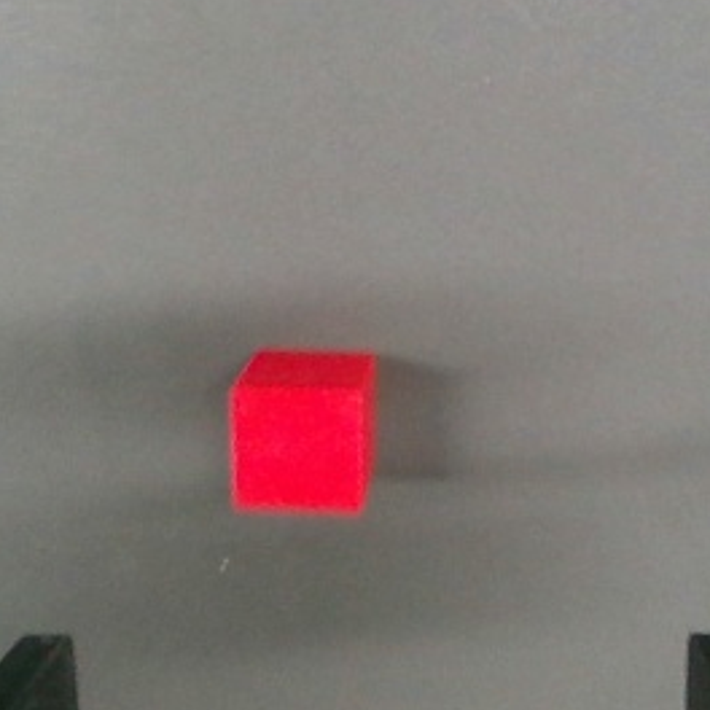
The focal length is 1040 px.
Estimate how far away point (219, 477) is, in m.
0.32
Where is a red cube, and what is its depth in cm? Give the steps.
Pixel: (299, 402)
Edge pixels: (298, 510), (305, 354)
Size in pixels = sqrt((305 - 298)**2 + (510 - 354)**2) = 156 px
Physical size ~ 4.3 cm
Distance from the camera = focal length * physical size / size in pixels = 1040 * 4.3 / 156 = 28.7 cm
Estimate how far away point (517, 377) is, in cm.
30.6
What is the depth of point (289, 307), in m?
0.30
